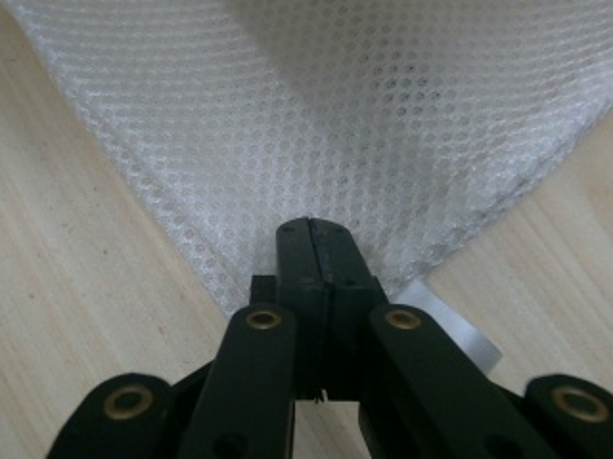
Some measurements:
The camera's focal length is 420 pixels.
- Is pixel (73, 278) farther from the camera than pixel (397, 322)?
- Yes
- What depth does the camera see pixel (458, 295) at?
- About 110 mm
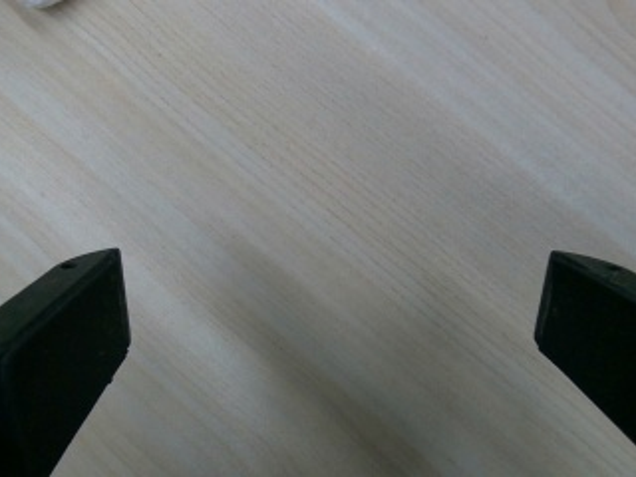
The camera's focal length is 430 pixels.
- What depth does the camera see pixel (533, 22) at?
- About 128 mm
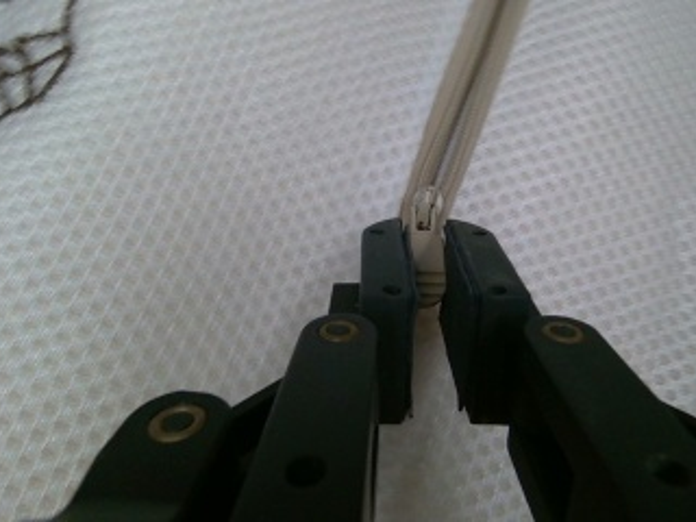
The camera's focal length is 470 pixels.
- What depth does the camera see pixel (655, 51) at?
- About 130 mm
